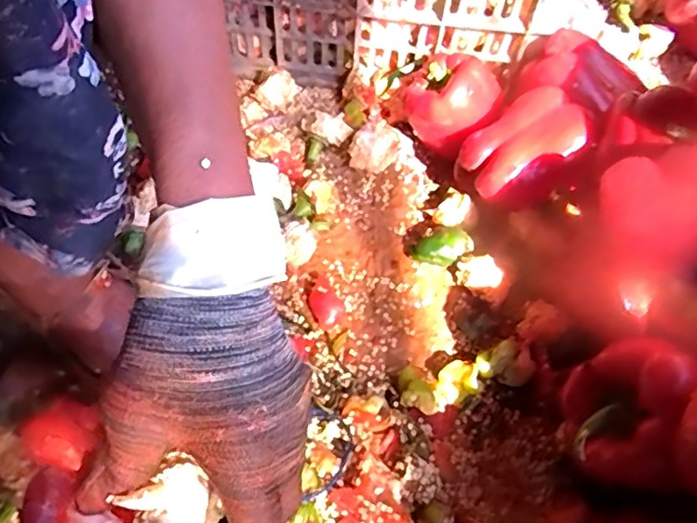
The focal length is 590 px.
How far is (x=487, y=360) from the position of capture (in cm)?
45.1

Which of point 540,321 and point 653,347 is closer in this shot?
point 653,347

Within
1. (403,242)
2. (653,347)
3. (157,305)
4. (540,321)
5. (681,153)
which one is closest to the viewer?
(157,305)

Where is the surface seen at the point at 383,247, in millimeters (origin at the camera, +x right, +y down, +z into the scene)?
(32, -13, 535)

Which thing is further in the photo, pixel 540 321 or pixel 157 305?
pixel 540 321

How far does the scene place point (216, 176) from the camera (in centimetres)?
26.1

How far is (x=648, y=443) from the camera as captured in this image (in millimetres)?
344

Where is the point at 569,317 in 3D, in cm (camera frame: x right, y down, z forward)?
(16.7, 4.3, 45.2)

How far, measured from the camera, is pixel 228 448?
234 mm

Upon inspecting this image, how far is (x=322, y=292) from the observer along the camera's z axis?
1.599ft

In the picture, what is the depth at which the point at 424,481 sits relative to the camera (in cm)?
39.1

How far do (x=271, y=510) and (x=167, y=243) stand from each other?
122mm

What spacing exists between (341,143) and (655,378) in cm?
35.5

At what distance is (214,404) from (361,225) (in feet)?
1.091

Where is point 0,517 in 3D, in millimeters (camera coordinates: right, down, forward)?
(-223, 164, 371)

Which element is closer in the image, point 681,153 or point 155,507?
point 155,507

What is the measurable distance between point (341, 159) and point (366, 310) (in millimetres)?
173

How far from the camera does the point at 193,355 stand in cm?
23.7

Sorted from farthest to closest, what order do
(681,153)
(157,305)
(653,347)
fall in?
(681,153) > (653,347) > (157,305)

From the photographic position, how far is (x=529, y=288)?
1.607 ft

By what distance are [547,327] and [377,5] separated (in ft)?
1.126

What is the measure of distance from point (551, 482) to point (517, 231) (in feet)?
0.672

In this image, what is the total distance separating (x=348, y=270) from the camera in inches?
20.42
